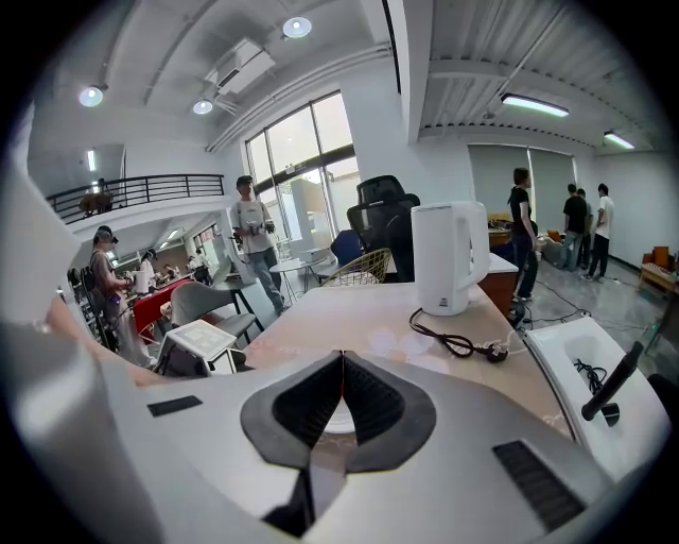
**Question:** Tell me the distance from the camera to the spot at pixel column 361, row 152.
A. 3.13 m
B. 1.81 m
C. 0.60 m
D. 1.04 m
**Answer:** A.

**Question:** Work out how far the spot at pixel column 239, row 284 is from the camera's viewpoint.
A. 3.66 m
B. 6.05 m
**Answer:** A.

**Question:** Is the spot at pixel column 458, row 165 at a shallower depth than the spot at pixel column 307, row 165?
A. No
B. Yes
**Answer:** B.

